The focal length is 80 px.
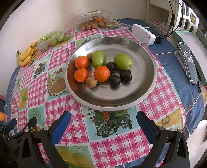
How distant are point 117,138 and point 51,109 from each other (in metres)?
0.185

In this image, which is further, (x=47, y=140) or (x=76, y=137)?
(x=76, y=137)

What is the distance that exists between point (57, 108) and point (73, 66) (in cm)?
12.3

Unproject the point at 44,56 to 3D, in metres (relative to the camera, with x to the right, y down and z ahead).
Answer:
(-0.292, -0.162, 0.292)

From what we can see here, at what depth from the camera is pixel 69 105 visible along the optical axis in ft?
0.591

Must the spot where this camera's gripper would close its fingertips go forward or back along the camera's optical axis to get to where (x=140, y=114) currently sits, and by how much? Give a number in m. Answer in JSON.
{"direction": "back", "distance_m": 0.036}

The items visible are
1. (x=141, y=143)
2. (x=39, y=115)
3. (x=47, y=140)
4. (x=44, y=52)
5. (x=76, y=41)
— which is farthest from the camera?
(x=44, y=52)

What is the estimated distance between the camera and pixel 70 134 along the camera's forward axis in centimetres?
15.1

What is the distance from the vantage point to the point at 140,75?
0.184 metres

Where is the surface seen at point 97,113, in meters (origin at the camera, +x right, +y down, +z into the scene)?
(-0.012, 0.054, 0.165)

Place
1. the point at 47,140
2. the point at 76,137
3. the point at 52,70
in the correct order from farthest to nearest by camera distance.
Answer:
the point at 52,70 > the point at 76,137 > the point at 47,140

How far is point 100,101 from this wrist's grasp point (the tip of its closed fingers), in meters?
0.038

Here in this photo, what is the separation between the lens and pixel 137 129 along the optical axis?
0.138 meters

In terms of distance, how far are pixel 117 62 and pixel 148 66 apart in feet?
0.274

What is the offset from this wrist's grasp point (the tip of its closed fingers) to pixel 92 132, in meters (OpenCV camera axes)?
(-0.024, 0.056, 0.019)

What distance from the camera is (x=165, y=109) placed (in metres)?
0.141

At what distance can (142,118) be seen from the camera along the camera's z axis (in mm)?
85

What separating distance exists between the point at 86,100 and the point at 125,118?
8.9 cm

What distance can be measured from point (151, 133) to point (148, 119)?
1.8 centimetres

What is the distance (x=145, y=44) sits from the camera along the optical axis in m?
0.235

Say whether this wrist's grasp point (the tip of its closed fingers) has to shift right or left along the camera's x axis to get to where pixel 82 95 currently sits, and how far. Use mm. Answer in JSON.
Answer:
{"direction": "left", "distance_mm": 45}

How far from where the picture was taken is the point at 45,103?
193mm

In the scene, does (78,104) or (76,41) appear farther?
(76,41)

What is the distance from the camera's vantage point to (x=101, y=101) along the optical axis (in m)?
0.167

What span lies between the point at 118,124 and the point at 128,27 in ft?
1.360

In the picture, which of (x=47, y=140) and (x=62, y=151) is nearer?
(x=47, y=140)

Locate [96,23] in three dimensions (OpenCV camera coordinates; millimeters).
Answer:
(-36, -345, 313)
